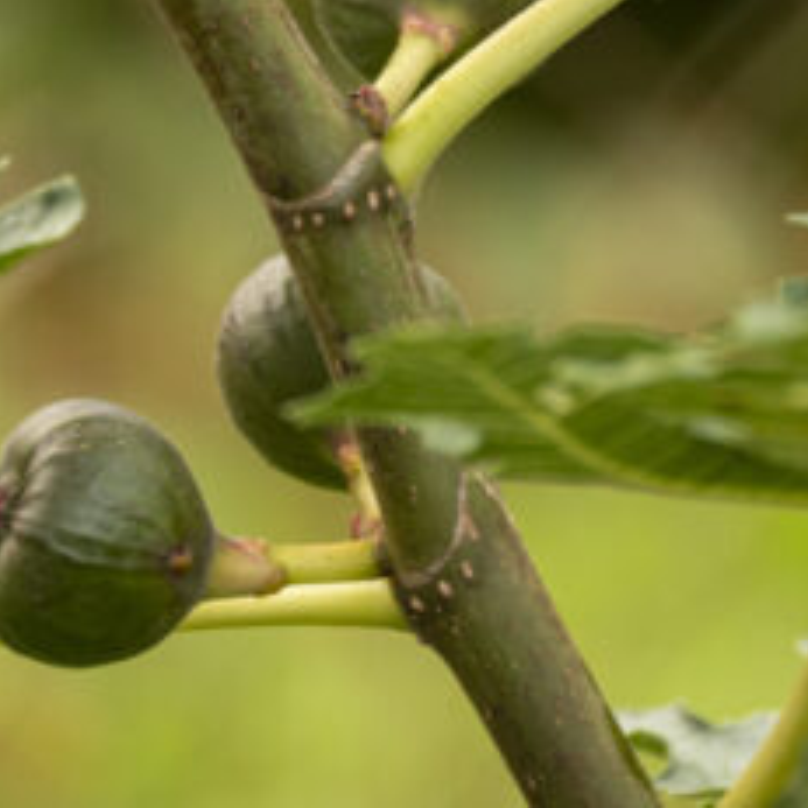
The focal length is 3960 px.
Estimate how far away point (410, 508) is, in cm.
43.7
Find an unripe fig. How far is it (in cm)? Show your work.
Pixel: (89, 536)
Endpoints: (75, 666), (106, 404)
Size in pixels = sqrt((106 - 75)^2 + (666 - 404)^2) = 264 px
True size: about 3.0 cm
Depth = focal length * true size / size in pixels = 3960 * 3.0 / 264 = 45.0 cm
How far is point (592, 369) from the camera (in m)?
0.350
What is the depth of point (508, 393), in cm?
35.8
